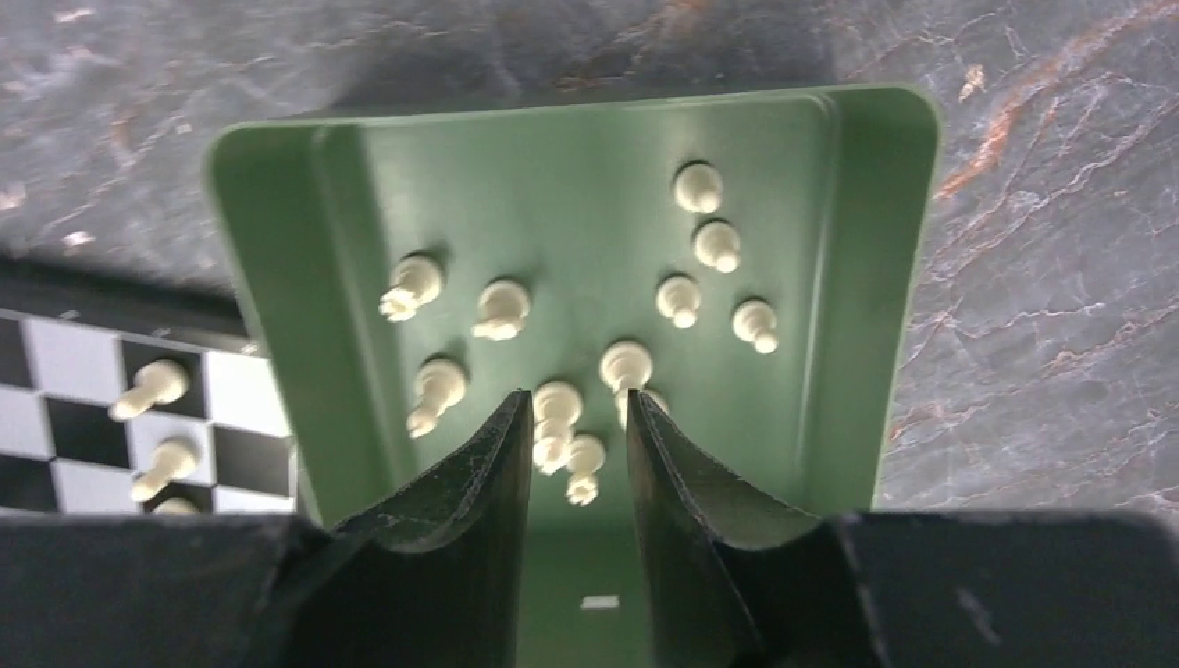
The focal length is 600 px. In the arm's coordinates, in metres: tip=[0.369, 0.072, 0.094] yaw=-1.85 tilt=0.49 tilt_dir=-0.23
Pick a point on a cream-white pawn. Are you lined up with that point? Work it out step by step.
Cream-white pawn: at (161, 379)
Going straight down, the gripper lands at: (585, 298)
Error right in the image ≈ -0.154 m
Error up in the image ≈ -0.023 m
Image right, in the arm's axes = (cos(yaw), sin(yaw)) = (cos(-1.85), sin(-1.85)) = (-0.276, -0.961)
Image up, in the arm's axes = (-sin(yaw), cos(yaw)) = (0.961, -0.276)
Move = error right × image right + error up × image up = -0.154 × (-0.276, -0.961) + (-0.023) × (0.961, -0.276) = (0.020, 0.154) m
New position = tip + move = (0.369, 0.072) + (0.020, 0.154) = (0.389, 0.226) m
Length of the move = √(0.020² + 0.154²) = 0.155 m
Lined up (within 0.02 m)? 0.155 ≥ 0.02, so no
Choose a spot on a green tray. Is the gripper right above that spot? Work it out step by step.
Green tray: at (522, 191)
Going straight down, the gripper lands at: (585, 298)
Error right in the image ≈ -0.021 m
Error up in the image ≈ 0.041 m
Image right, in the arm's axes = (cos(yaw), sin(yaw)) = (cos(-1.85), sin(-1.85)) = (-0.276, -0.961)
Image up, in the arm's axes = (-sin(yaw), cos(yaw)) = (0.961, -0.276)
Move = error right × image right + error up × image up = -0.021 × (-0.276, -0.961) + 0.041 × (0.961, -0.276) = (0.045, 0.009) m
New position = tip + move = (0.369, 0.072) + (0.045, 0.009) = (0.414, 0.081) m
Length of the move = √(0.045² + 0.009²) = 0.046 m
Lined up (within 0.02 m)? 0.046 ≥ 0.02, so no
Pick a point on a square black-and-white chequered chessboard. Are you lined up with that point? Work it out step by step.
Square black-and-white chequered chessboard: at (75, 455)
Going straight down, the gripper lands at: (585, 298)
Error right in the image ≈ -0.204 m
Error up in the image ≈ -0.061 m
Image right, in the arm's axes = (cos(yaw), sin(yaw)) = (cos(-1.85), sin(-1.85)) = (-0.276, -0.961)
Image up, in the arm's axes = (-sin(yaw), cos(yaw)) = (0.961, -0.276)
Move = error right × image right + error up × image up = -0.204 × (-0.276, -0.961) + (-0.061) × (0.961, -0.276) = (-0.002, 0.213) m
New position = tip + move = (0.369, 0.072) + (-0.002, 0.213) = (0.367, 0.285) m
Length of the move = √((-0.002)² + 0.213²) = 0.213 m
Lined up (within 0.02 m)? 0.213 ≥ 0.02, so no
